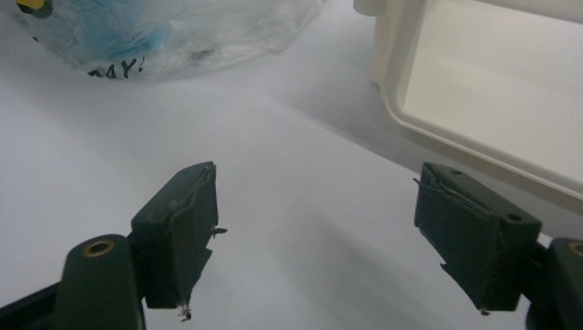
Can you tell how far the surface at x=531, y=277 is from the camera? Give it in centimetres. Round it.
The surface at x=531, y=277 sits about 6 cm away.

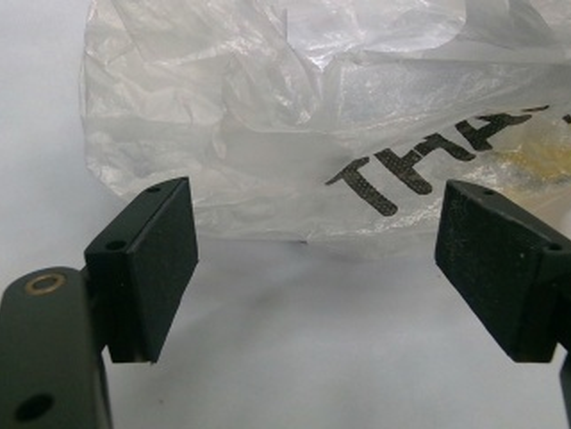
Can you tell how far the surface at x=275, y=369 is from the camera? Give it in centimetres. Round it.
The surface at x=275, y=369 sits about 13 cm away.

